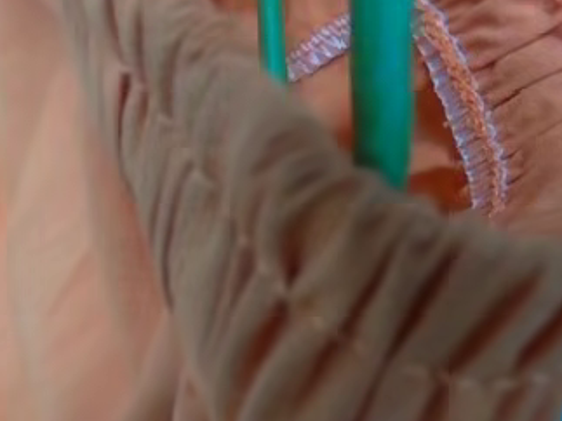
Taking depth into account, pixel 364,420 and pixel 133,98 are 38 millimeters apart.
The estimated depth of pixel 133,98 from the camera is 69 millimeters.
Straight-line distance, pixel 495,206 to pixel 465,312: 47 millimeters.
